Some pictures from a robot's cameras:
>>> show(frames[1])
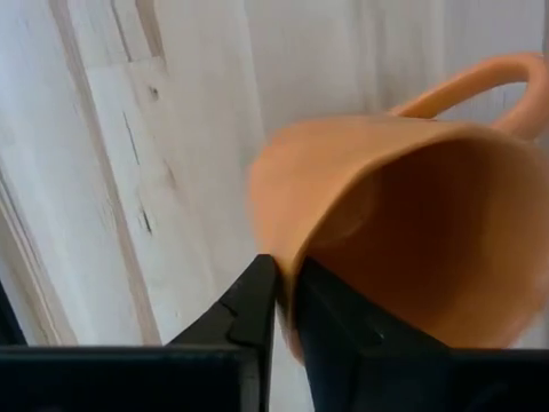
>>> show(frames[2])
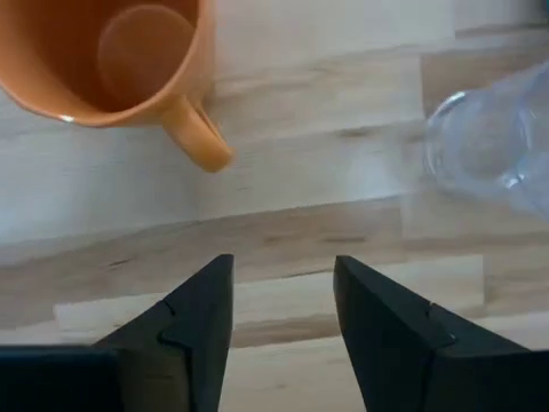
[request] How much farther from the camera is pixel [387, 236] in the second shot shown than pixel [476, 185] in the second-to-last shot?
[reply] 4.7 in
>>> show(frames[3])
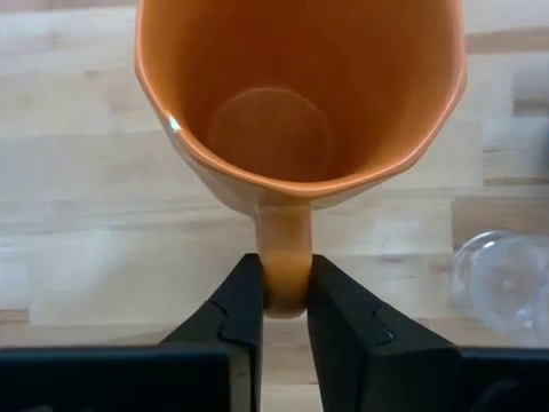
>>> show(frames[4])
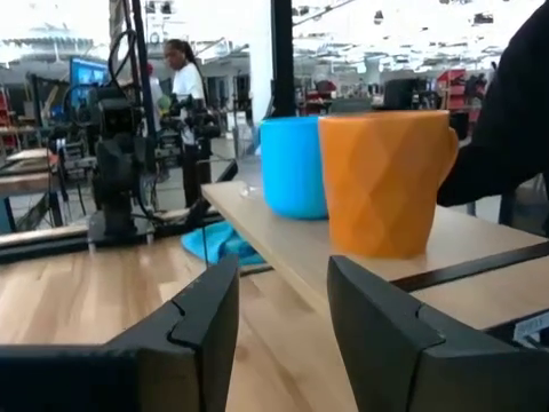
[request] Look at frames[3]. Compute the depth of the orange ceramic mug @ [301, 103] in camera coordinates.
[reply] 5.6 in
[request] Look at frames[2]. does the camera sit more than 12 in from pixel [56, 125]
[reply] no
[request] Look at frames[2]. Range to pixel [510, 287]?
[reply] 10.0 in
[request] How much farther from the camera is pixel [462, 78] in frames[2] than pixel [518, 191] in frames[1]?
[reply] 4.6 in
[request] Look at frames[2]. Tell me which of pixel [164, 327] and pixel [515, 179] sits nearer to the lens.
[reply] pixel [164, 327]
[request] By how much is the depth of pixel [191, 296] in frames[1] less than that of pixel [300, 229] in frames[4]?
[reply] 3.8 in
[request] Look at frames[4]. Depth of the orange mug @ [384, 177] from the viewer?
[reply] 9.5 in
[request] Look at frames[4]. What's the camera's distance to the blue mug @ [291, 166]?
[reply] 13.2 in
